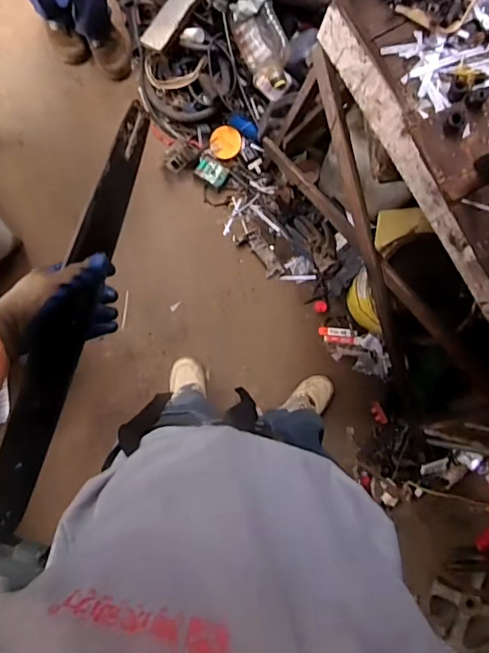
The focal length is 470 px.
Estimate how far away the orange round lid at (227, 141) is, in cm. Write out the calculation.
Opposite edges: (226, 125), (226, 161)
Actual size ~ 11.5 cm
Size in pixels = 161 - 125 = 36 px
Distance = focal length * actual size / size in pixels = 470 * 11.5 / 36 = 150.1 cm
